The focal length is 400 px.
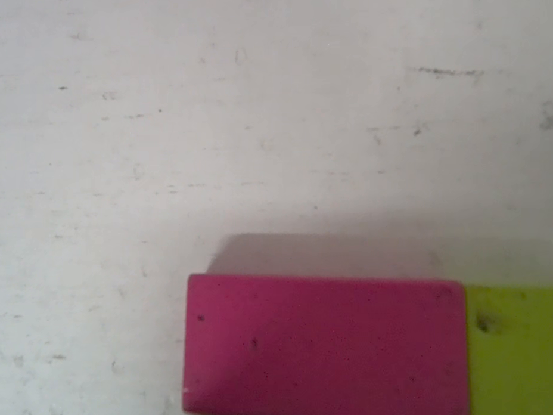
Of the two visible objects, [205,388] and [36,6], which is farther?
[36,6]

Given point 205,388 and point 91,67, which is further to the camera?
point 91,67

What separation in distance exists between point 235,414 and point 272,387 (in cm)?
1.0

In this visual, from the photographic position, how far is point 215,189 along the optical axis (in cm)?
10.8

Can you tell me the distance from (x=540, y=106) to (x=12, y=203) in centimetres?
14.4

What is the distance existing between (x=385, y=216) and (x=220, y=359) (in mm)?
52

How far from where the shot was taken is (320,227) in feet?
0.344

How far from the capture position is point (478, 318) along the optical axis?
0.086m

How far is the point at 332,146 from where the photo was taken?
0.353ft

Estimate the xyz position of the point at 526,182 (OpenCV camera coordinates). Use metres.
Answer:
(0.061, -0.005, 0.104)

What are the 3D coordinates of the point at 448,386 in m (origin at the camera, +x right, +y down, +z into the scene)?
(0.035, 0.035, 0.085)

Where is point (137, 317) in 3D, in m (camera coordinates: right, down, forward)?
(-0.037, 0.027, 0.104)

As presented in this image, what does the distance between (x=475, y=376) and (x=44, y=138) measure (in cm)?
12.3

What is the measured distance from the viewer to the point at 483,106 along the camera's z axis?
0.351ft

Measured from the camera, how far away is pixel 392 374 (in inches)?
3.37

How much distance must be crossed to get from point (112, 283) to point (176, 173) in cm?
3.3

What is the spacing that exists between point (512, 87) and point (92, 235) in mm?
116

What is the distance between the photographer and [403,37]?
0.111 m

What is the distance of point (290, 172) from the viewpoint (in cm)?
10.7

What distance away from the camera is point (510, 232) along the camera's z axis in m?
0.102
